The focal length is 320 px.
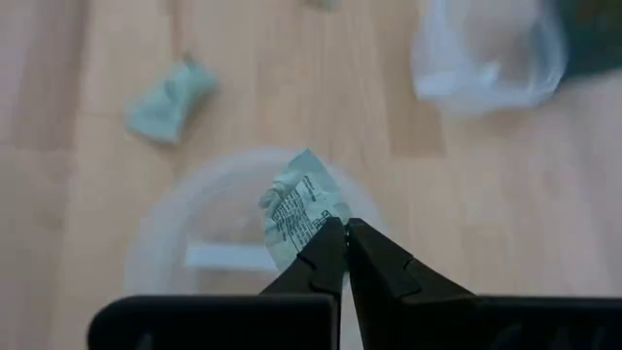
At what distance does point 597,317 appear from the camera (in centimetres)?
3.4

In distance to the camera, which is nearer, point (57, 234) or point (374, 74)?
point (57, 234)

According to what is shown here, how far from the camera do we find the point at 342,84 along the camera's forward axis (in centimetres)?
21.4

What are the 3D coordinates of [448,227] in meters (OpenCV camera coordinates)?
(0.091, 0.033, 0.211)

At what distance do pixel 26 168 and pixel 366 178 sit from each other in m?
0.18

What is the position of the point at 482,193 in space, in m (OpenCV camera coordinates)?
(0.122, 0.012, 0.227)

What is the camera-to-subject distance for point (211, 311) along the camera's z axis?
34mm

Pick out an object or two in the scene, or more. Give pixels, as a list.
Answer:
- clear cup (195, 247)

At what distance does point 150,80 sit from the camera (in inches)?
6.91

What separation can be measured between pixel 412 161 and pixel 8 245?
22.3 cm

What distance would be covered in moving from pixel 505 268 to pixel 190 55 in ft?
0.82

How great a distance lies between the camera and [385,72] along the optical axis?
0.23 m

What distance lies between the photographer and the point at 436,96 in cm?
23.4

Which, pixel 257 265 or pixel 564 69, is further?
pixel 564 69

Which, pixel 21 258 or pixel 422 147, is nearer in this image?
pixel 21 258

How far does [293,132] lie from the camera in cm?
19.4

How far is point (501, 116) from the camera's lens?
0.25 m

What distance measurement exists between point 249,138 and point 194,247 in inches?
2.66
